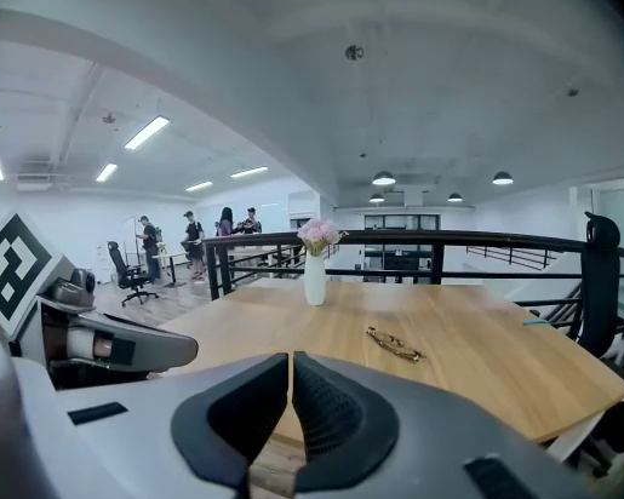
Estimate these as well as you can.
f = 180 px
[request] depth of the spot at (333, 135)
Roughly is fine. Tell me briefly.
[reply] Relative to the camera, the spot at (333, 135) sits at a depth of 3.6 metres.
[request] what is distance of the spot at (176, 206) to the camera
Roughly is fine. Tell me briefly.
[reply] Relative to the camera, the spot at (176, 206) sits at a depth of 5.0 metres.
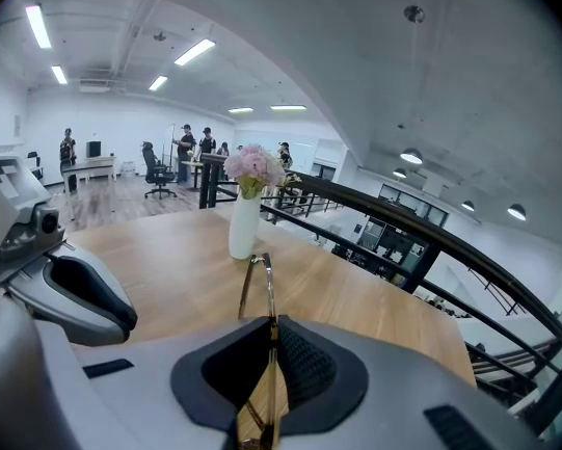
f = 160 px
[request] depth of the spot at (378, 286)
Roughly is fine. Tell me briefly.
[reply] Relative to the camera, the spot at (378, 286) sits at a depth of 0.5 metres.
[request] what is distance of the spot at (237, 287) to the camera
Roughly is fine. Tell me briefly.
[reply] Relative to the camera, the spot at (237, 287) sits at a depth of 0.3 metres.
